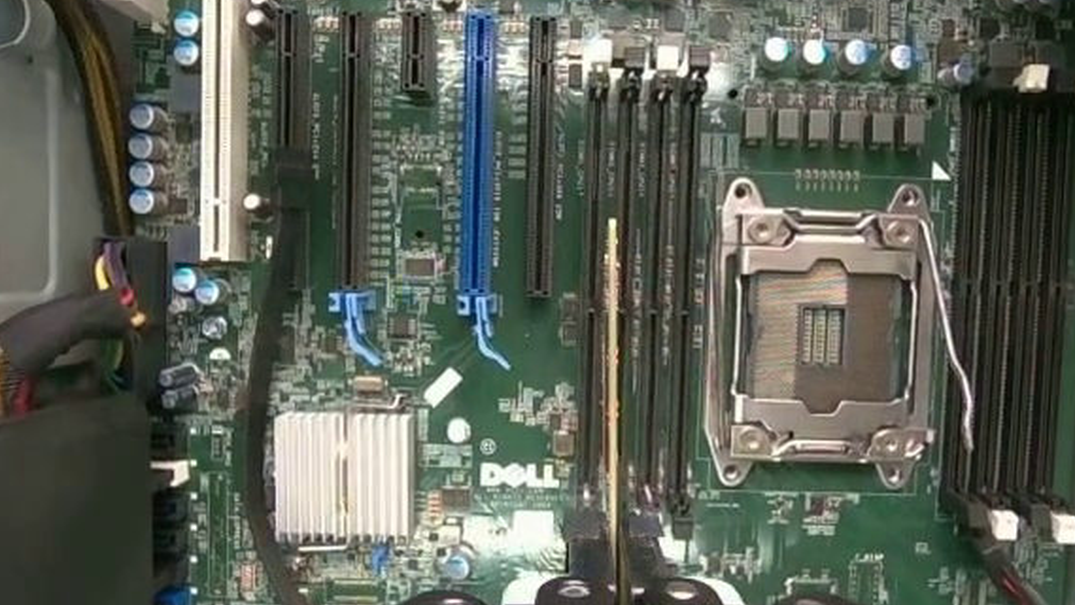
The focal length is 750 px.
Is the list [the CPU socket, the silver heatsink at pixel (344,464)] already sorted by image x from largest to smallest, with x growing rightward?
yes
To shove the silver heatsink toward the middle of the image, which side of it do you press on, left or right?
left
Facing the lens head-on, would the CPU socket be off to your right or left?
left
